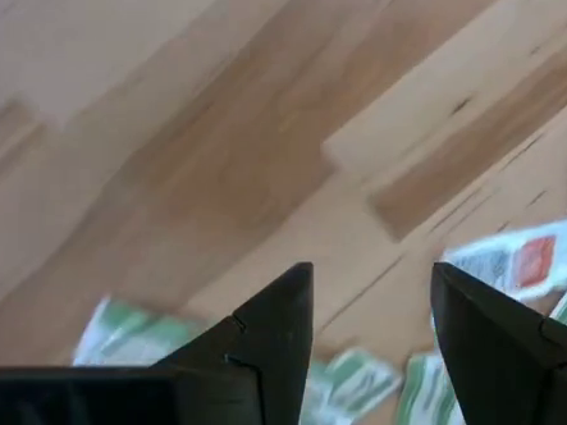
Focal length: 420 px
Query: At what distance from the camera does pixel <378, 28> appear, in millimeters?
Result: 108 millimeters
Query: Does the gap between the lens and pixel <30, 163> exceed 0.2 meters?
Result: no
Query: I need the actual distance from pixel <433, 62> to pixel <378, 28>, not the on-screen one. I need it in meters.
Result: 0.019 meters
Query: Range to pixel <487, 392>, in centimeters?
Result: 7.0 centimeters
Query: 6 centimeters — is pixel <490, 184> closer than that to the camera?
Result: no
